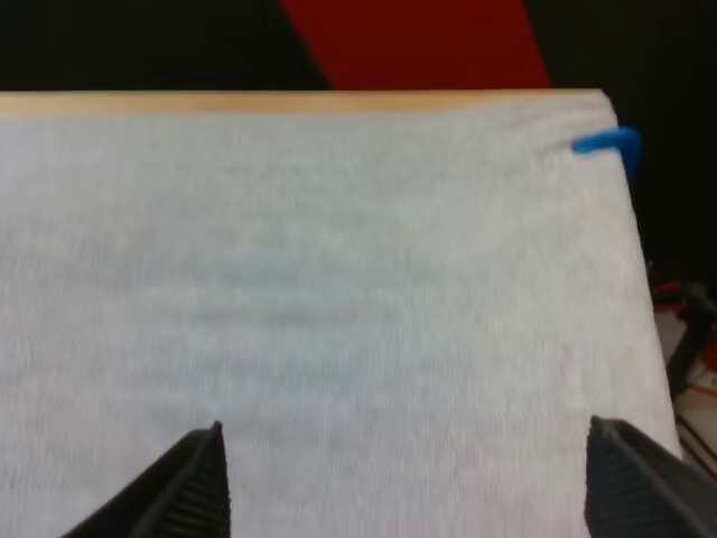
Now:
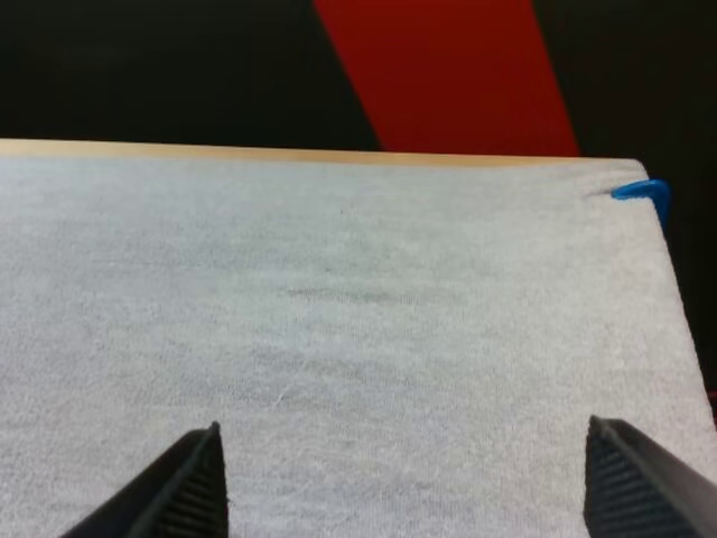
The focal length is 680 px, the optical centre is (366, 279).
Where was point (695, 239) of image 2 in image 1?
[662, 138]
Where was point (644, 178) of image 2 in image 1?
[612, 124]
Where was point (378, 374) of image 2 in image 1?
[298, 434]
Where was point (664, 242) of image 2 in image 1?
[633, 217]
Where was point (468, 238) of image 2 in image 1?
[404, 222]
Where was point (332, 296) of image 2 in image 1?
[242, 318]
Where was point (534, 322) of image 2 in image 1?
[481, 345]
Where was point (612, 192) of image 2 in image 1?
[573, 144]
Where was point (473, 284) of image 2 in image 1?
[410, 291]
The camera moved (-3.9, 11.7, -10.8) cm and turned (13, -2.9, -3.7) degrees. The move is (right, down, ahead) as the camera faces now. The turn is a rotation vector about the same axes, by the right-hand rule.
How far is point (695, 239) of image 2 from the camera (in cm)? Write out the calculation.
Match in image 1: (662, 138)
Lens distortion: small
Corrected for the turn = (662, 138) rotated by (-13, 2.9, 3.7) degrees = (702, 313)
Disparity in y = 313 − 239 = 74 px
Pixels from centre = 313 − 279 = 34 px
Depth = (focal length × move down − pixels from centre × move ahead) ÷ disparity = (680 × 11.7 − 34 × (-10.8)) ÷ 74 = (7956 − (-367.2)) ÷ 74 = 8323.2 ÷ 74 = 112.5 cm
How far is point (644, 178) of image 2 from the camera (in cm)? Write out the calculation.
Match in image 1: (612, 124)
Lens distortion: small
Corrected for the turn = (612, 124) rotated by (-13, 2.9, 3.7) degrees = (650, 296)
Disparity in y = 296 − 178 = 118 px
Pixels from centre = 296 − 279 = 17 px
Depth = (focal length × move down − pixels from centre × move ahead) ÷ disparity = (680 × 11.7 − 17 × (-10.8)) ÷ 118 = (7956 − (-183.6)) ÷ 118 = 8139.6 ÷ 118 = 69.0 cm
